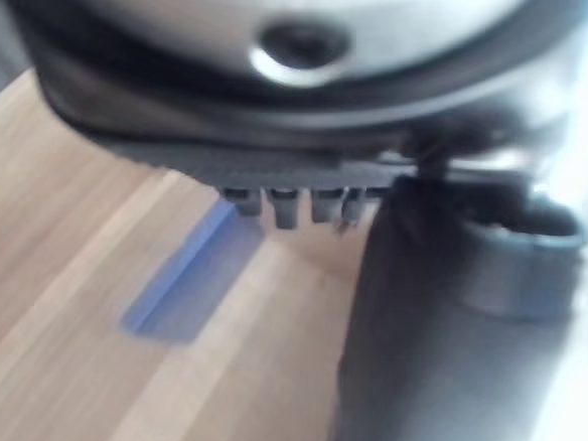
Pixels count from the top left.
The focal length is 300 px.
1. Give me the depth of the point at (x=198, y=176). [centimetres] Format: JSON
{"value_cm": 8.4}
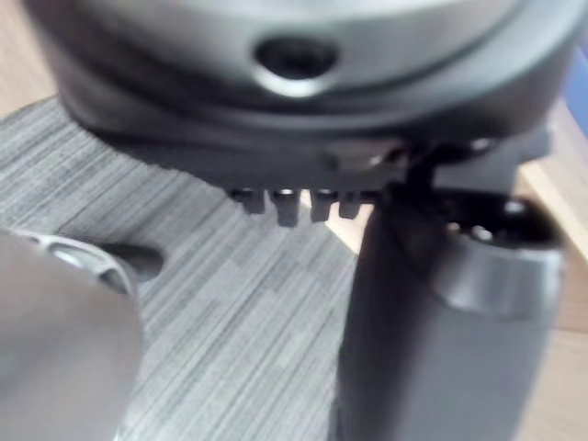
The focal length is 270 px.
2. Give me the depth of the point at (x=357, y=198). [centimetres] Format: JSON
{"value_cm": 9.2}
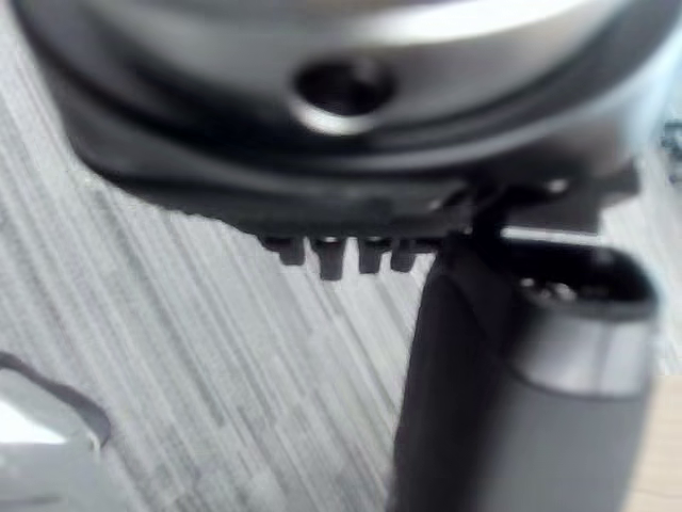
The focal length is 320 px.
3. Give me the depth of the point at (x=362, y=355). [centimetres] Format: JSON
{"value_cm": 69.6}
